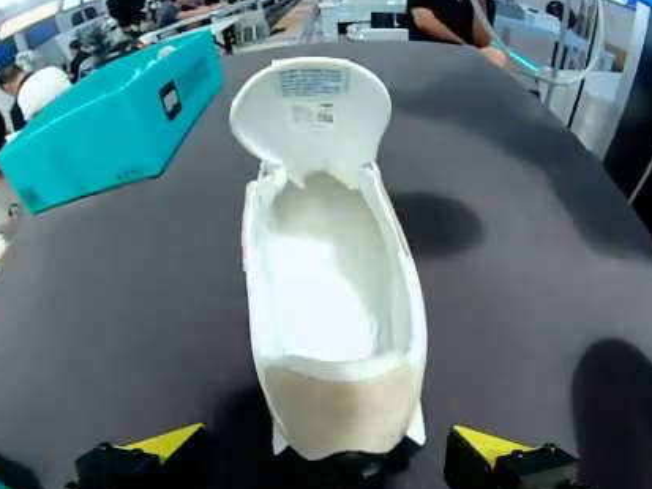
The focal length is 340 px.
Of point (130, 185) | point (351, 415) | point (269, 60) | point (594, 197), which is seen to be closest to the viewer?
point (351, 415)

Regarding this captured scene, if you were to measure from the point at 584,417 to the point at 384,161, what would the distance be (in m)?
0.324

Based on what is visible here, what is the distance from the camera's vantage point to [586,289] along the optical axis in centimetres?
23.7

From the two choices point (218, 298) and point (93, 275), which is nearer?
point (218, 298)

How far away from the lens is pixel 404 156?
0.379 meters

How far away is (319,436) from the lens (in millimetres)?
103

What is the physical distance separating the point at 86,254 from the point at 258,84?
321 millimetres

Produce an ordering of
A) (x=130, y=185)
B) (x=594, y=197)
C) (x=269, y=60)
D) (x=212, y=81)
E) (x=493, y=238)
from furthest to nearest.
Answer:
1. (x=269, y=60)
2. (x=212, y=81)
3. (x=130, y=185)
4. (x=594, y=197)
5. (x=493, y=238)

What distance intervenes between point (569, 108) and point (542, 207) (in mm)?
1786

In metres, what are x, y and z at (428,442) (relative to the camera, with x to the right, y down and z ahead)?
(0.065, 0.121, 0.174)

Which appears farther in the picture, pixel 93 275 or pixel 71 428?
pixel 93 275

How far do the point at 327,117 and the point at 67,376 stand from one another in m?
0.302

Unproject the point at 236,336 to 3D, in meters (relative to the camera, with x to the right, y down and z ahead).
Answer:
(-0.068, 0.068, 0.237)

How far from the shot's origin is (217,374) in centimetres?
21.7

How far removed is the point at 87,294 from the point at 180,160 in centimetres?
22.6

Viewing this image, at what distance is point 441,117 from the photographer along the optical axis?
45.2cm

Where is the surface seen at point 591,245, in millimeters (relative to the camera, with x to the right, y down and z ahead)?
(278, -14, 272)

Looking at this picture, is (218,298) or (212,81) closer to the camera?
(218,298)

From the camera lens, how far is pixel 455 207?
0.315 meters

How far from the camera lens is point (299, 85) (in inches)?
5.74

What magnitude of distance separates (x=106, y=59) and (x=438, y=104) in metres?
2.301

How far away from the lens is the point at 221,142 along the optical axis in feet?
1.466

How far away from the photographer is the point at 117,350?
23.6 centimetres
